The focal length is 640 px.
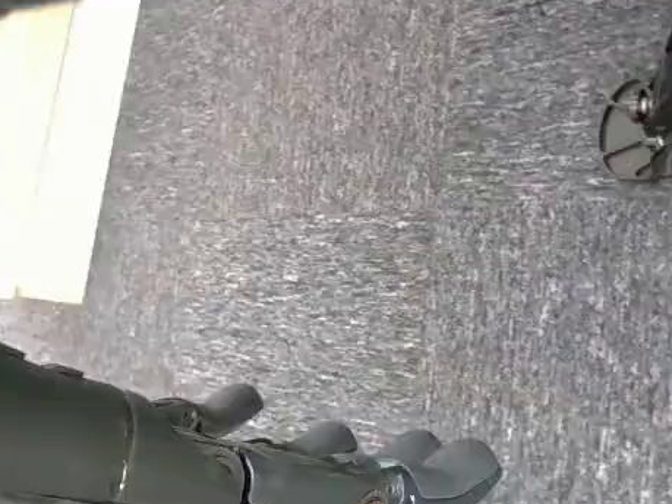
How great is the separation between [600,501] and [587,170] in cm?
33.7

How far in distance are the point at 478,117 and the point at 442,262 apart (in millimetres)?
176

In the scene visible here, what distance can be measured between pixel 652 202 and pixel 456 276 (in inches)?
8.72

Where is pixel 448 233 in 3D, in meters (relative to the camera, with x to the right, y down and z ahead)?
(0.134, -0.021, 0.758)

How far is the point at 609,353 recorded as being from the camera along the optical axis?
2.066ft

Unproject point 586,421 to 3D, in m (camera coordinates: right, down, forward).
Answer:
(0.253, 0.171, 0.633)

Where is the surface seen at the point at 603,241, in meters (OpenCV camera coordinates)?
(0.275, -0.011, 0.651)

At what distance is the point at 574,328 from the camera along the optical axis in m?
0.654

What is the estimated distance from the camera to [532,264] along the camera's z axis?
69.1cm

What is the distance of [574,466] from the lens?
2.079 ft

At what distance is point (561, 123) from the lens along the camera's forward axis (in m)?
0.695

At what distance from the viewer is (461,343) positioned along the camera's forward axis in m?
0.726

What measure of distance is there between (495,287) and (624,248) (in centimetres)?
14.1

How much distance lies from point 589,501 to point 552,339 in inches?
6.48

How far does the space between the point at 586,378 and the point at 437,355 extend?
170 mm

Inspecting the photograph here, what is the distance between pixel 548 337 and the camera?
0.669 m

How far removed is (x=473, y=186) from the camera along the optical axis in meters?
0.748

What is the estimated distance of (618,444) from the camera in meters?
0.612
